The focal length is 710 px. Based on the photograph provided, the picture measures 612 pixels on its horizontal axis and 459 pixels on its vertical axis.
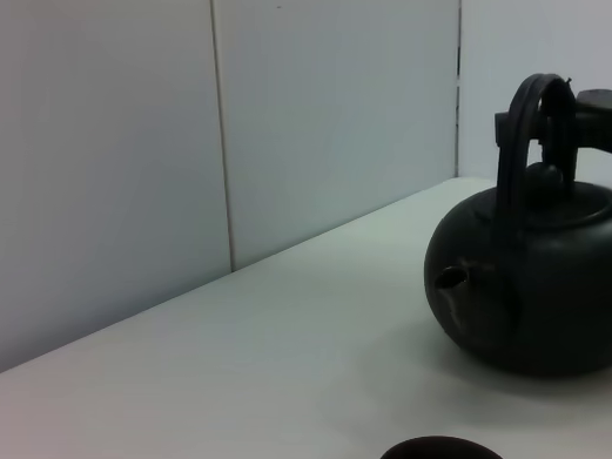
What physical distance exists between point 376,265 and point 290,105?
160 mm

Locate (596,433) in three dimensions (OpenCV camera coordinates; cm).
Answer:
(13.7, 9.7, 34.0)

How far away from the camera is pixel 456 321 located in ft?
1.245

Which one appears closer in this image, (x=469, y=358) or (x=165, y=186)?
(x=469, y=358)

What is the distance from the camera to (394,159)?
76.8 centimetres

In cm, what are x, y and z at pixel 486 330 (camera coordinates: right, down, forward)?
(9.1, 5.1, 36.3)

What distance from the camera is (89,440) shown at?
1.185 ft

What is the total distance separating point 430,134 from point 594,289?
1.605 ft

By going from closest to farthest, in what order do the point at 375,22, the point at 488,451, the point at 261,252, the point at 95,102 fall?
the point at 488,451 < the point at 95,102 < the point at 261,252 < the point at 375,22

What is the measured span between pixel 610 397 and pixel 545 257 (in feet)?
0.280

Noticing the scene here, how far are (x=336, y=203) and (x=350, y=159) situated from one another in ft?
0.153

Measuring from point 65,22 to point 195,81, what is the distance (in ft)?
0.367

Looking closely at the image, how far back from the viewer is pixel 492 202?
38.5 cm

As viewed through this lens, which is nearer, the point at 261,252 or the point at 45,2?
the point at 45,2

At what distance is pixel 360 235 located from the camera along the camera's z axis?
2.219 ft

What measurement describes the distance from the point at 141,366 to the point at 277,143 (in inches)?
9.95

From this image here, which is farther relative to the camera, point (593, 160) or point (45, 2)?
point (593, 160)

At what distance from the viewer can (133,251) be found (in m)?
0.516

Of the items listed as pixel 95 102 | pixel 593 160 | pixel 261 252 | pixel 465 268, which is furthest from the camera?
pixel 593 160

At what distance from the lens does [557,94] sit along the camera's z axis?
0.374m

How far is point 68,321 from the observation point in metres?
0.484

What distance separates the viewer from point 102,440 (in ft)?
1.183

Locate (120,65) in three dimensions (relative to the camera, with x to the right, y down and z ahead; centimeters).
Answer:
(-12.4, -11.0, 48.4)
